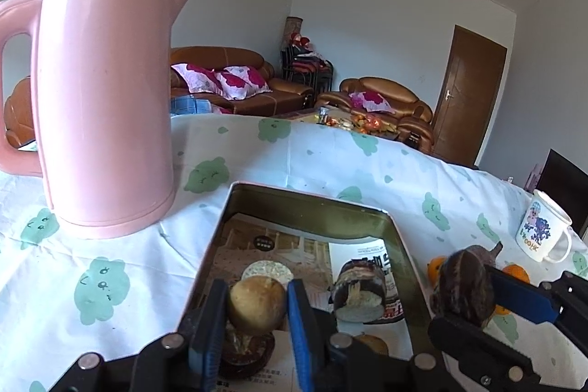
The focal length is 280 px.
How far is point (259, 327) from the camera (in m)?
0.104
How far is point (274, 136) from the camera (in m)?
0.357
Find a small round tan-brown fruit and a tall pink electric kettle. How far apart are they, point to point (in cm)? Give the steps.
Small round tan-brown fruit: at (256, 305), depth ≈ 10.4 cm
Tall pink electric kettle: at (98, 29), depth ≈ 14.0 cm
Difference in the image plane ≈ 20.0 cm
Depth difference = 14.0 - 10.4 = 3.6 cm
Total distance = √(difference in the image plane² + depth difference²) = √(20.0² + 3.6²) = 20.3 cm
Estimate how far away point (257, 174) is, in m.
0.337
